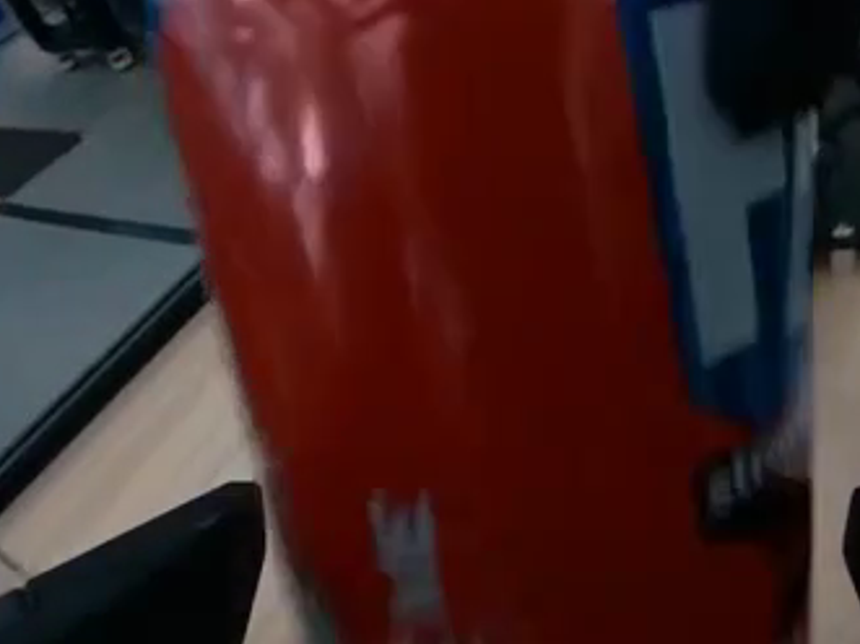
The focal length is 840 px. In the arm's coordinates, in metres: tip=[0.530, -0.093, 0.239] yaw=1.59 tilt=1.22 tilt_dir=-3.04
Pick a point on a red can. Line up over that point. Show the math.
Red can: at (458, 297)
Spot straight below the gripper: (563, 527)
Offset right in the picture ≈ -0.001 m
Offset up in the picture ≈ -0.011 m (as if seen from straight overhead; perspective puts the point's pixel above the landing spot)
Picture right, in the arm's axes = (cos(yaw), sin(yaw)) = (cos(1.59), sin(1.59)) = (-0.019, 1.000)
Picture up, in the arm's axes = (-sin(yaw), cos(yaw)) = (-1.000, -0.019)
Move = offset right * picture right + offset up * picture up = -0.001 * (-0.019, 1.000) + (-0.011) * (-1.000, -0.019) = (0.011, -0.001) m
Target = tip + move = (0.530, -0.093) + (0.011, -0.001) = (0.541, -0.094) m
Distance to move = sqrt(0.011^2 + (-0.001)^2) = 0.011 m
Lined up to begin with (within 0.02 m)? 0.011 < 0.02, so yes
